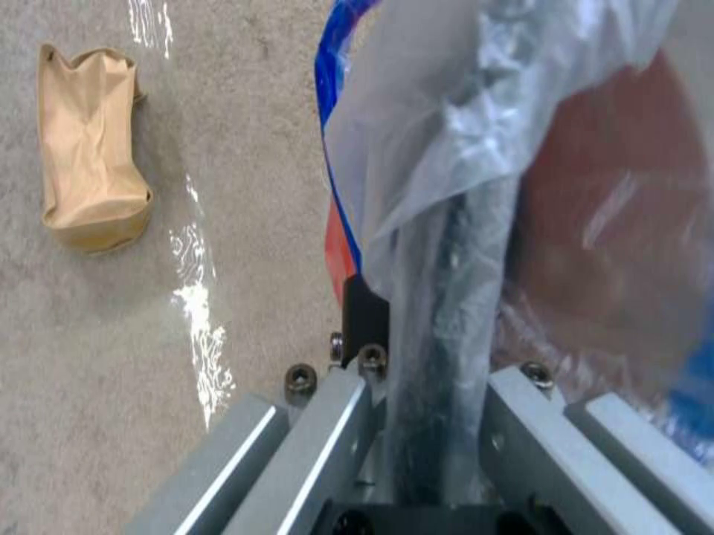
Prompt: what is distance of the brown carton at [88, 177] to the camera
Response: 34.2 cm

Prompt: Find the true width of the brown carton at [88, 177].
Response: 8.6 cm

